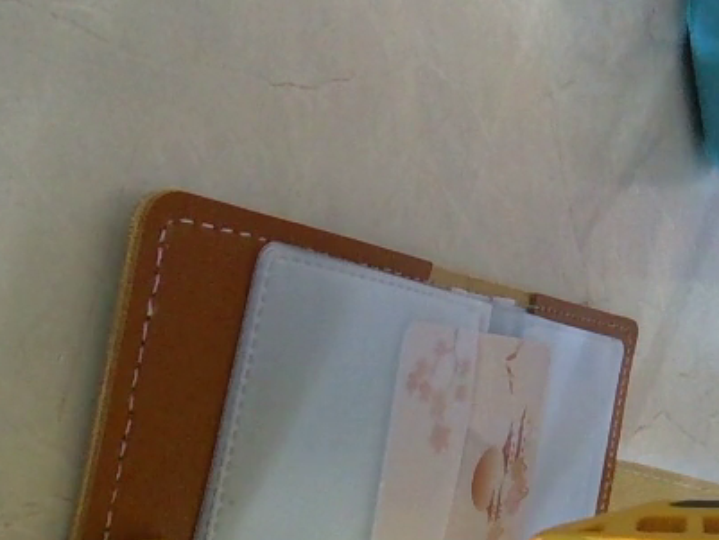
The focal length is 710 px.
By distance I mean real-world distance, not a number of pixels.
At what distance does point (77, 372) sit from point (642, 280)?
0.185m

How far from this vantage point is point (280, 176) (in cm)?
10.7

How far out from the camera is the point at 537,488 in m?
0.154

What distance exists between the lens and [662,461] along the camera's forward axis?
25.2 cm

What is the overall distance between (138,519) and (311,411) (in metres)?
0.028

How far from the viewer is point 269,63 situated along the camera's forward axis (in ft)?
0.342

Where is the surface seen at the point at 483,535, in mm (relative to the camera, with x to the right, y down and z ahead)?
(25, 53, 139)

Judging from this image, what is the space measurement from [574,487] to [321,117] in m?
0.112

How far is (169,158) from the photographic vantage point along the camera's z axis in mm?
93

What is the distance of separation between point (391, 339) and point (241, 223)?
0.034 m

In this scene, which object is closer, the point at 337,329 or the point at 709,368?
the point at 337,329

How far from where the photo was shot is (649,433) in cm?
24.0

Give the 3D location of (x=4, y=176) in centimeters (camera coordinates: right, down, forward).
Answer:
(-3.9, -1.0, 7.7)

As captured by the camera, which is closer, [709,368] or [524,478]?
[524,478]

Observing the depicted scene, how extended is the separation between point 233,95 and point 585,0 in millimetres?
114

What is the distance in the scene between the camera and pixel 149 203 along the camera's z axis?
87 millimetres

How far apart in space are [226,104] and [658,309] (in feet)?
0.602

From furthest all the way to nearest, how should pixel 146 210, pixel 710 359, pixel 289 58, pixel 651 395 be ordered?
pixel 710 359 → pixel 651 395 → pixel 289 58 → pixel 146 210

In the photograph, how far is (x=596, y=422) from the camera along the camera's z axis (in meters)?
0.175

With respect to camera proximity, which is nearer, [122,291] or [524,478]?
[122,291]

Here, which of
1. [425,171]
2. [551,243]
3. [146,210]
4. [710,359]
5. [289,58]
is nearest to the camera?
[146,210]

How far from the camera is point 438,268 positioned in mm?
135

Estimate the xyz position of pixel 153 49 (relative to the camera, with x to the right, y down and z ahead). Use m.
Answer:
(-0.026, -0.028, 0.090)
